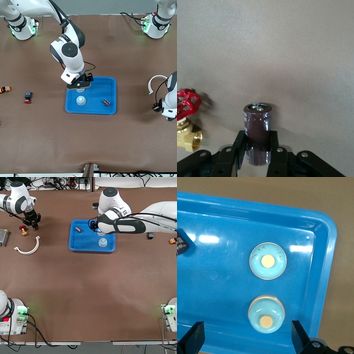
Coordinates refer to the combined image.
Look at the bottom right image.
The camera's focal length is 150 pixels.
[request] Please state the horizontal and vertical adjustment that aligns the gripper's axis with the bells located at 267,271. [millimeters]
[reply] 28 right, 49 up
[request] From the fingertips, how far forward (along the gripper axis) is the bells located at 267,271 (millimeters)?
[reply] 74
